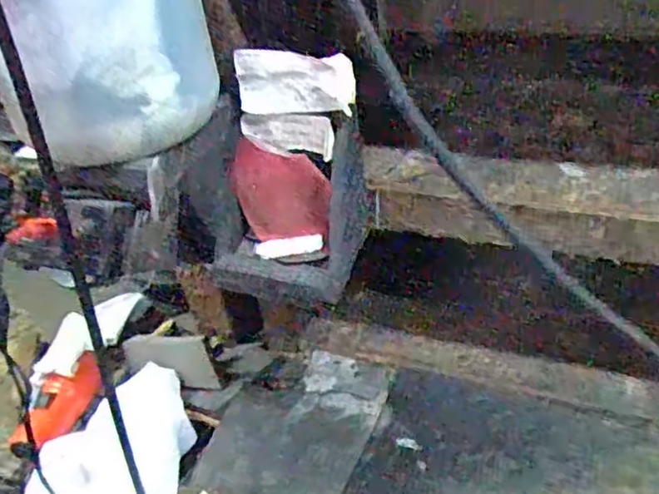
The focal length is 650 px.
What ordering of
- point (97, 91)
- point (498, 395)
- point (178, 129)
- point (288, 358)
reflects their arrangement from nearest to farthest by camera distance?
point (97, 91) < point (178, 129) < point (498, 395) < point (288, 358)

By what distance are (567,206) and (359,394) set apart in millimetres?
278

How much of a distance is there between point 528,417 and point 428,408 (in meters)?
0.09

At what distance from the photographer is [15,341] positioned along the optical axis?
2.237ft

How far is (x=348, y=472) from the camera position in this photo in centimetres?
55.4

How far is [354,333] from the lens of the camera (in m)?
0.67

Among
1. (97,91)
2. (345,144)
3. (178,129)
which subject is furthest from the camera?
(345,144)

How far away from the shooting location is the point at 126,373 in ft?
2.21

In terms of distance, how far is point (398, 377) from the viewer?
63.3cm

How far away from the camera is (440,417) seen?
1.920 feet

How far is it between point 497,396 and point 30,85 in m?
0.45

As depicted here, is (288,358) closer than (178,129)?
No

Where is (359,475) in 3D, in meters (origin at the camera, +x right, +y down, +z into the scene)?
(0.025, 0.193, 0.550)

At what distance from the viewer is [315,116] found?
48.0 centimetres

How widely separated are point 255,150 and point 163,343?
0.916 feet

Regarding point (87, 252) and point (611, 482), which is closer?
point (87, 252)

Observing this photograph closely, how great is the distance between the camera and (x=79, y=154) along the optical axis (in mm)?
408

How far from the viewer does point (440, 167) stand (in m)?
0.54

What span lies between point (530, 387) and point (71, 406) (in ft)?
1.44

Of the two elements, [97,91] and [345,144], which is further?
[345,144]

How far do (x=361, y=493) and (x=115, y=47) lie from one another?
387 millimetres

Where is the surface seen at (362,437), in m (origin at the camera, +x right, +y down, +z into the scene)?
(0.030, 0.172, 0.584)

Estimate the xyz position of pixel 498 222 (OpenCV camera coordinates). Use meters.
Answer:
(0.145, -0.021, 0.556)
